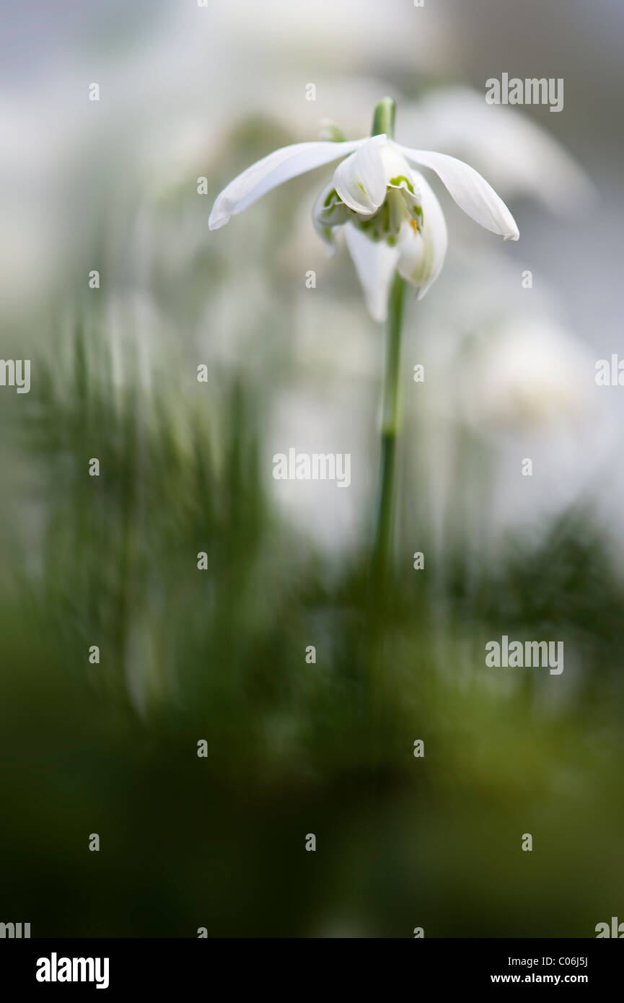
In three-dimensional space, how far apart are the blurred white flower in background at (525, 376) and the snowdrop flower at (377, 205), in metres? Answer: approximately 0.050m
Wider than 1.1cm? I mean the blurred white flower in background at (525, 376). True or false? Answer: true
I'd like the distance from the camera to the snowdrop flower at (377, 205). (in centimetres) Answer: approximately 12.3cm
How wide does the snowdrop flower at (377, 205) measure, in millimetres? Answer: approximately 37mm
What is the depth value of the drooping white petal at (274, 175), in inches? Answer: approximately 5.0in
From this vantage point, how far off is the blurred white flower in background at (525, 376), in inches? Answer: approximately 6.4in
